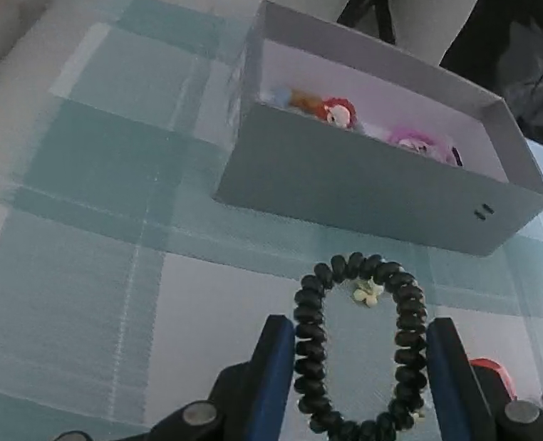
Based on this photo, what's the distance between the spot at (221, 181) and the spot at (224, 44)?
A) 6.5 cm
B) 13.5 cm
B)
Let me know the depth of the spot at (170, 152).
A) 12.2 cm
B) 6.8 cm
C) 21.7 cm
C)
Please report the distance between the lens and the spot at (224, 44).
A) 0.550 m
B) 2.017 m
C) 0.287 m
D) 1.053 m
C)
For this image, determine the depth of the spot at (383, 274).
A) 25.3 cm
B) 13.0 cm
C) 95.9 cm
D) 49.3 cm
B)
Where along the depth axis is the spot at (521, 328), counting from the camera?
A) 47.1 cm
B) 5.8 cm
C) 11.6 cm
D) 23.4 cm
D)
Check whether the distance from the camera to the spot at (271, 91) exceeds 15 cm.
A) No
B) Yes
B)
